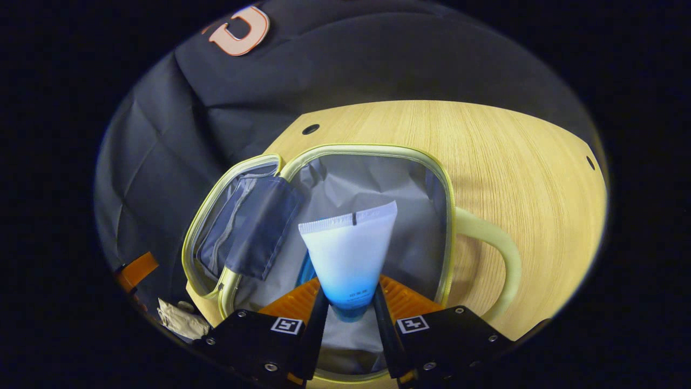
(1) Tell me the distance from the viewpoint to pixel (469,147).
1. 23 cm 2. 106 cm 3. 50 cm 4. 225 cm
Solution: 1
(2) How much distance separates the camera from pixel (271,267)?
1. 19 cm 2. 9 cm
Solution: 1
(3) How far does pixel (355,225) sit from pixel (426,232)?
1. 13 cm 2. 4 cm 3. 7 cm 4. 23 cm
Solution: 1
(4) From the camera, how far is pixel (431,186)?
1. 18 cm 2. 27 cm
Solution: 1
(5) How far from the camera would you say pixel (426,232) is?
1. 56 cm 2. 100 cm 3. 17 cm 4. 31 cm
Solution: 3
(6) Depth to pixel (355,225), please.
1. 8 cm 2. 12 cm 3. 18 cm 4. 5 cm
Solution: 1
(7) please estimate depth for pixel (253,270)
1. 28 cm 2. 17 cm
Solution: 2
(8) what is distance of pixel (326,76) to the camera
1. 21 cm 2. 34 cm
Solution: 2
